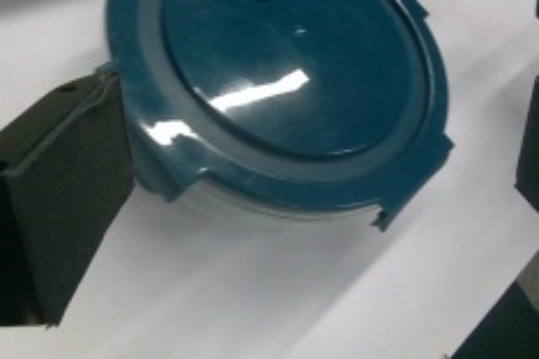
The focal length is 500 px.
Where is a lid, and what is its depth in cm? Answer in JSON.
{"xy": [277, 60], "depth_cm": 19.4}
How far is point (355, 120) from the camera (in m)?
0.194
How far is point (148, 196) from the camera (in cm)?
21.9
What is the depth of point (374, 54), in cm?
21.5
